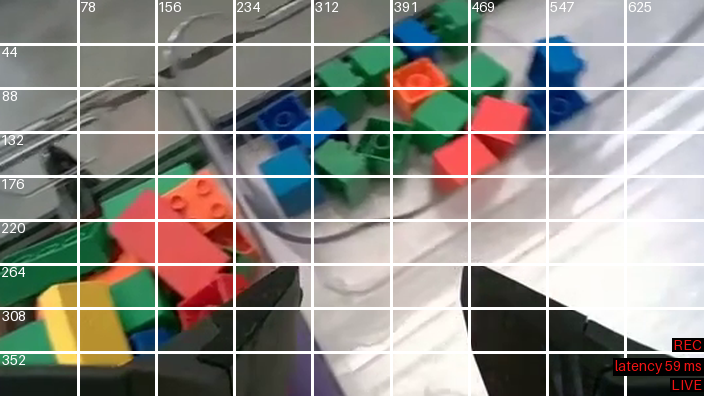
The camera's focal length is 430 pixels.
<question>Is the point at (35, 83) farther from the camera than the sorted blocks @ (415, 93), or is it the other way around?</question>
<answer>the point at (35, 83)</answer>
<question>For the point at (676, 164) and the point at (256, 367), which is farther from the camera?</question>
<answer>the point at (676, 164)</answer>
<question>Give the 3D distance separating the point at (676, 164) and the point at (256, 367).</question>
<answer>31.2 centimetres</answer>
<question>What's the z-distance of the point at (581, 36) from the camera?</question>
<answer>34.7 centimetres</answer>
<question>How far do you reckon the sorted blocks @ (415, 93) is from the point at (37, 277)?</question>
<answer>26.5 centimetres</answer>
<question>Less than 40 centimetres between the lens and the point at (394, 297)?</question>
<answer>yes</answer>
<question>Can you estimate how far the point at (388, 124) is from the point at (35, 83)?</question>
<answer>214.1 centimetres</answer>
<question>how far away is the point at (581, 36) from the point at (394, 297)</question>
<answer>25.8 centimetres</answer>
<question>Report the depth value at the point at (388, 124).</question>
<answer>29.3 centimetres</answer>
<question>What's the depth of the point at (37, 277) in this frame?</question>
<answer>23.5 centimetres</answer>
